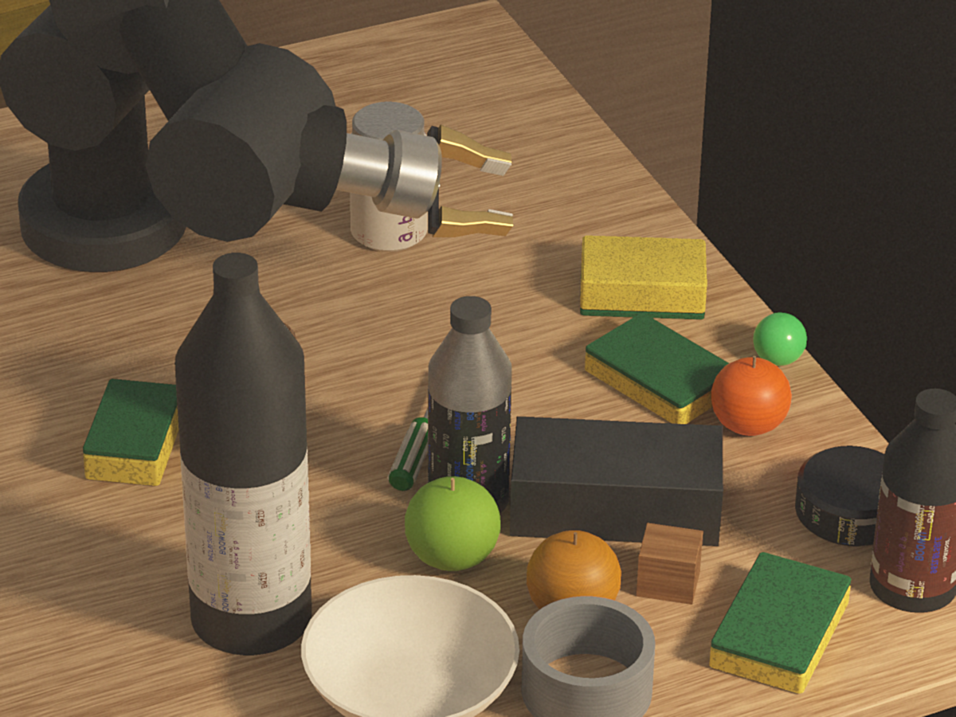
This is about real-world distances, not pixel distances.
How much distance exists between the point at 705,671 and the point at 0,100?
2.21 m

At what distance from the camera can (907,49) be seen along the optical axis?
2.67 meters

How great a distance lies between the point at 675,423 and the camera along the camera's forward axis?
236.1 cm

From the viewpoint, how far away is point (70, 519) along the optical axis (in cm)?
226.8

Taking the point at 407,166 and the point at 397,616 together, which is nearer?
the point at 397,616

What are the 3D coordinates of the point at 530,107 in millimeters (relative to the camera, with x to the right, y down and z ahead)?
(47, -227, 2731)

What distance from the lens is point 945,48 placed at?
2.61 m

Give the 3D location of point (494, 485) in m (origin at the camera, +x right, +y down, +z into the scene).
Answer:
(0.012, 0.095, 2.255)

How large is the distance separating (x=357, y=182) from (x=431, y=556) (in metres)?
0.32

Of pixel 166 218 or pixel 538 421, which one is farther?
pixel 166 218

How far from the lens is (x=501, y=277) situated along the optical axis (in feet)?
8.27

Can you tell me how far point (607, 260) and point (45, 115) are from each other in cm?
47.4

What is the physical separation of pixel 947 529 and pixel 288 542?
470mm

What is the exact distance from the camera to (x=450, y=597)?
2.16 m

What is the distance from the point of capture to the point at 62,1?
2.37 m

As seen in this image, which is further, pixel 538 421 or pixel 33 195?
pixel 33 195

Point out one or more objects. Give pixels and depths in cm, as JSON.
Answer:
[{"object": "box", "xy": [615, 478], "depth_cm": 222.6}, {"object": "sponge", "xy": [132, 432], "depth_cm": 230.1}]

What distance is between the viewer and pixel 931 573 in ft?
7.12
